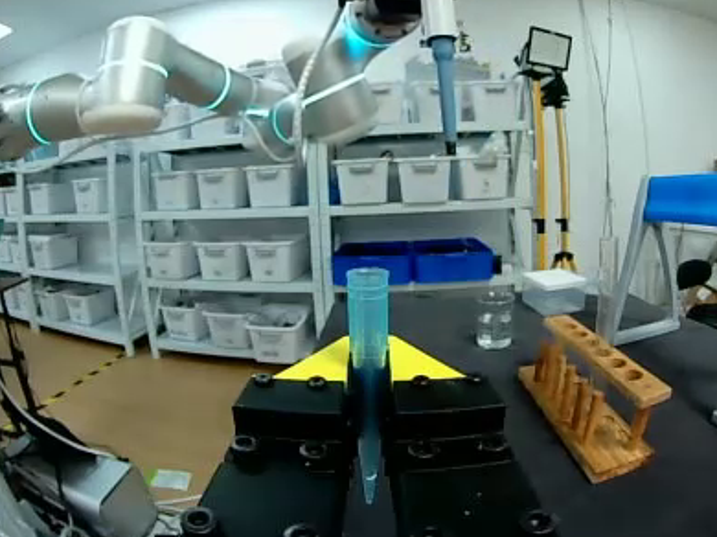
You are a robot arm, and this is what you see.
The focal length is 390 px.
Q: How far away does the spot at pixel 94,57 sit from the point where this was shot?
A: 8.2 ft.
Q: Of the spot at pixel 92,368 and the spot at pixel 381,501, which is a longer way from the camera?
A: The spot at pixel 92,368.
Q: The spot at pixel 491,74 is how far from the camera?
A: 7.6 ft.
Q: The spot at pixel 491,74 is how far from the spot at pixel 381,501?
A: 8.8 ft.
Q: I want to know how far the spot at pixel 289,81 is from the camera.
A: 6.6 ft.
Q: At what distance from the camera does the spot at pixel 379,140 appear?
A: 7.7 ft.
